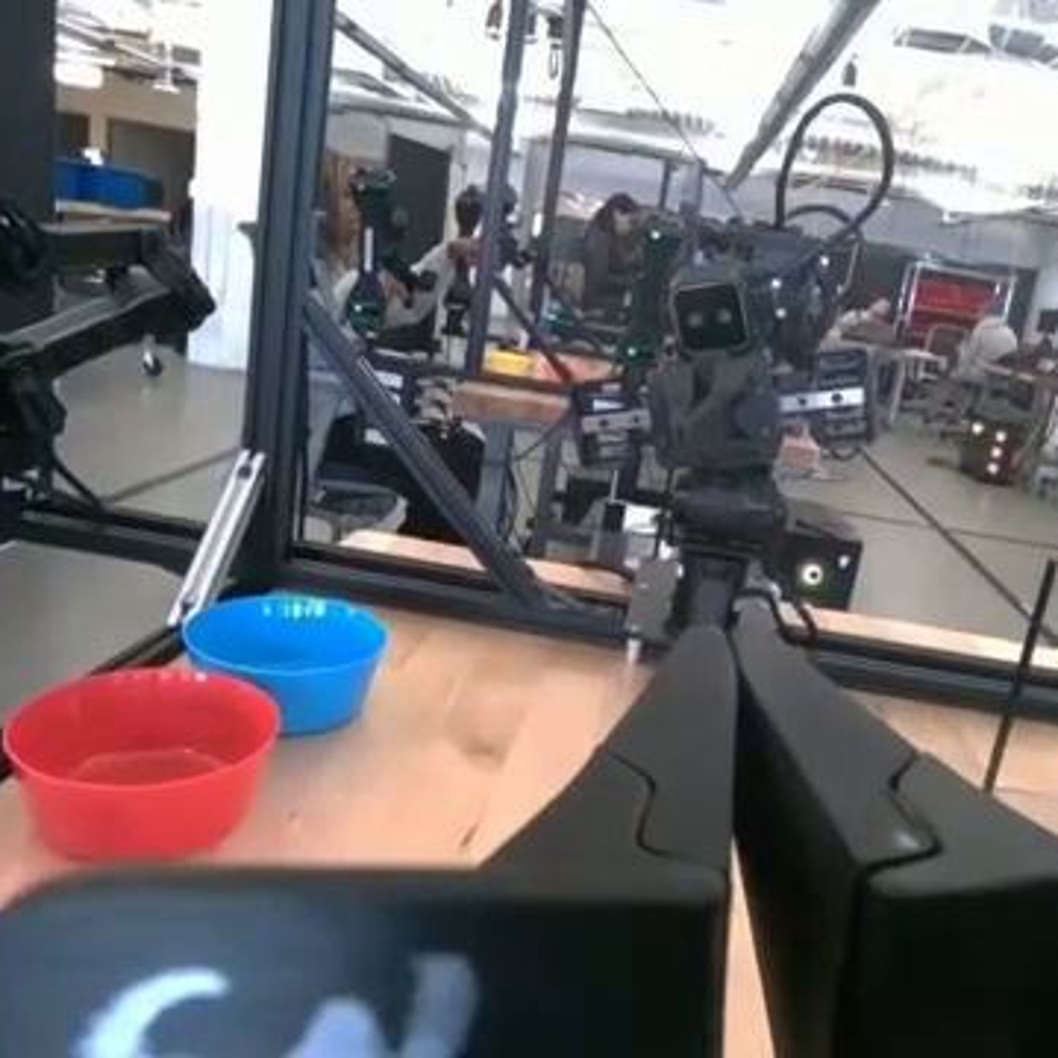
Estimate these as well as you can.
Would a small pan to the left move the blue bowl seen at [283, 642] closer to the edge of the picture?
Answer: no
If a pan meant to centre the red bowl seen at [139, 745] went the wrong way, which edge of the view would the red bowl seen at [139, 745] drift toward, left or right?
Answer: left
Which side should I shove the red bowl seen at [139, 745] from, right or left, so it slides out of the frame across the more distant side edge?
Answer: left
